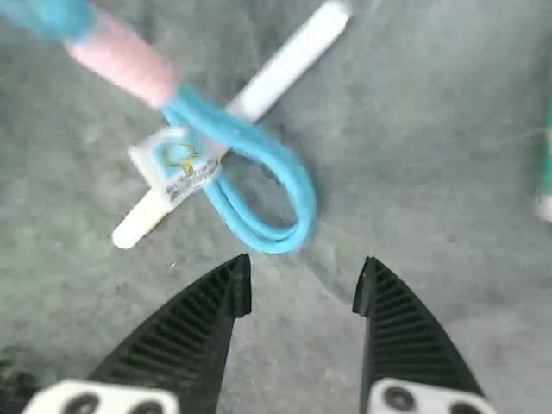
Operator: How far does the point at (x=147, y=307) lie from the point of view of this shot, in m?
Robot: About 0.211 m.
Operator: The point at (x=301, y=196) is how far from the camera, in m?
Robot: The point at (x=301, y=196) sits about 0.170 m away.
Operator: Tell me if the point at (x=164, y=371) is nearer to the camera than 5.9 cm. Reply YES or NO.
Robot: NO.
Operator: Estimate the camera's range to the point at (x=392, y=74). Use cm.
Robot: Its depth is about 15.9 cm.
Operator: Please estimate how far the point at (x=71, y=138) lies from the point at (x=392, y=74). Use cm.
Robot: It comes to 14.0 cm.
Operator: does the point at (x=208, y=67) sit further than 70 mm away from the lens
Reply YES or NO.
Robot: YES.
